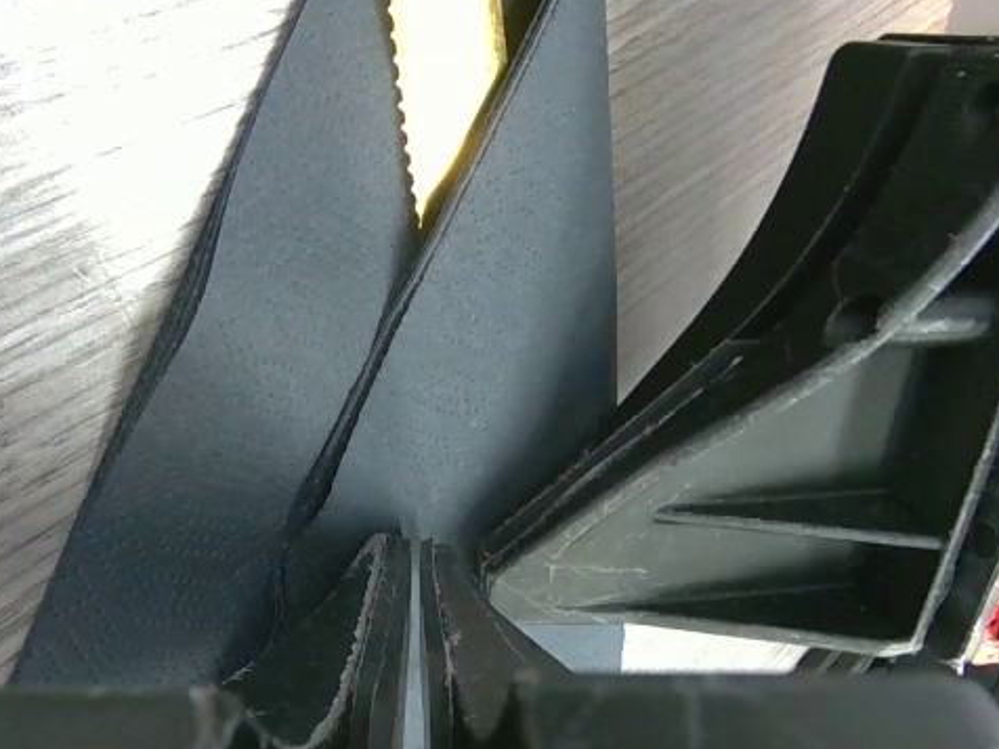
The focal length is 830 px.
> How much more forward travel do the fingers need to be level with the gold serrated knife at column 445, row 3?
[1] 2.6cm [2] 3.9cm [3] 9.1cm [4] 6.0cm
[2] 3.9cm
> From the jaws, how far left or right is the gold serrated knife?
0.6cm to the right.
